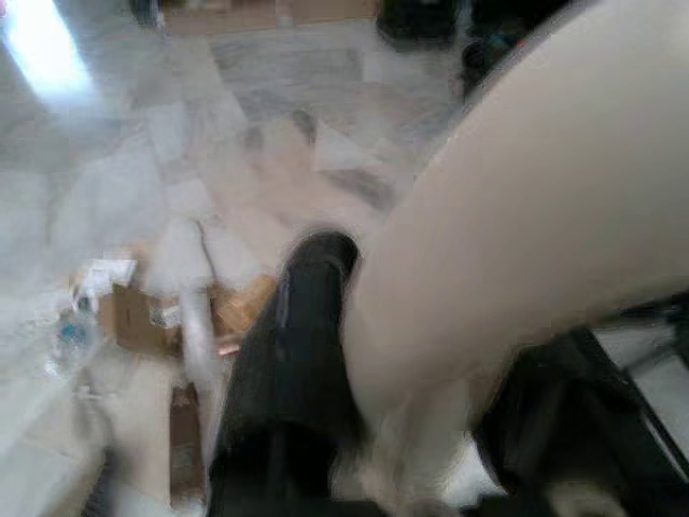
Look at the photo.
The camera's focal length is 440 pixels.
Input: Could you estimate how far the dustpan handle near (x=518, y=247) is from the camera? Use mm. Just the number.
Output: 63
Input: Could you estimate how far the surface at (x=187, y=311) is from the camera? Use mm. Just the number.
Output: 855
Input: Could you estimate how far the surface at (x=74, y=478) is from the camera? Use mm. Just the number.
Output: 724
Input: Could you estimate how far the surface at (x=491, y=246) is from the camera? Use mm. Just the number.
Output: 65
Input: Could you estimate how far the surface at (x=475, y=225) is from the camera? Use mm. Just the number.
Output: 66
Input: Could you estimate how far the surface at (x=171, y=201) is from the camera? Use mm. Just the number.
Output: 1184
